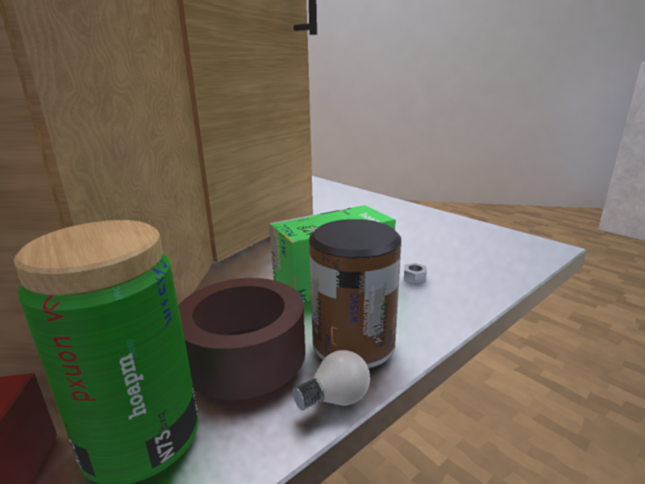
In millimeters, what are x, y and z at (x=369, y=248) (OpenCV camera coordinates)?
(35, 4, 301)

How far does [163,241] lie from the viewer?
1.280 ft

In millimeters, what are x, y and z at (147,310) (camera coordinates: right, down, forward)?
(-93, 37, 219)

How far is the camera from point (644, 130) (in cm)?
230.1

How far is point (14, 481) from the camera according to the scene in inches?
9.35

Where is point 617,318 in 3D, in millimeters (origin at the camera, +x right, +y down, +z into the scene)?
(1231, 318, 1720)

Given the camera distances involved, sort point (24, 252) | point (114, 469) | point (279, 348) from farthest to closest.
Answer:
1. point (279, 348)
2. point (114, 469)
3. point (24, 252)

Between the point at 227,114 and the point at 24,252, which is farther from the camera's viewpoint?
the point at 227,114

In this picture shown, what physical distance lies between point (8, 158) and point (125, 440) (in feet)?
0.585

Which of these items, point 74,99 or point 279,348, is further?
point 279,348

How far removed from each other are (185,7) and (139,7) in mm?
88

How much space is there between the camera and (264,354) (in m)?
0.306

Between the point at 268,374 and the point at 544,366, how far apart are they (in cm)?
145.0

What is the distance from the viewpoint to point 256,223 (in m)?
0.580

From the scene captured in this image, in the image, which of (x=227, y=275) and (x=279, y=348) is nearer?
(x=279, y=348)

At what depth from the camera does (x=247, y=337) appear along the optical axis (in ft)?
1.008

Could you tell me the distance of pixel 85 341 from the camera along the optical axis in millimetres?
206

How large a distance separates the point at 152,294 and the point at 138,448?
0.095 metres

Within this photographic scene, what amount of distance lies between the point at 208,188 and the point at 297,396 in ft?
0.969

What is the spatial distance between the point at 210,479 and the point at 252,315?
0.158 m

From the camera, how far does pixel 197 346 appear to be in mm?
301

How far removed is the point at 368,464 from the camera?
1.114 meters

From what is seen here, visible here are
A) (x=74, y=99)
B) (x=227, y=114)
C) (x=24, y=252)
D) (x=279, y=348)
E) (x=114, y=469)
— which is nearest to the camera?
(x=24, y=252)
